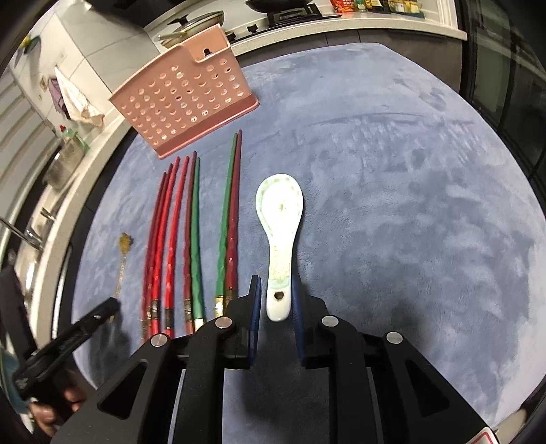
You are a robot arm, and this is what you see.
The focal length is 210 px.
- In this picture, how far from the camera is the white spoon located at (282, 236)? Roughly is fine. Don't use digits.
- Fifteen centimetres.
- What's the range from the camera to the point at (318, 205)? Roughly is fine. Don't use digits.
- Sixteen centimetres.
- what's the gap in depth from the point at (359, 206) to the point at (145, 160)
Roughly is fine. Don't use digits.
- Nineteen centimetres.
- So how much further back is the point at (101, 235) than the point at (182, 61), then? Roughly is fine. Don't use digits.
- Ten centimetres.
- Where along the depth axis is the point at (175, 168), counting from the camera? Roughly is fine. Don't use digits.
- Twenty-six centimetres.
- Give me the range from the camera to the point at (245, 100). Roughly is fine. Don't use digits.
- Twenty-seven centimetres.
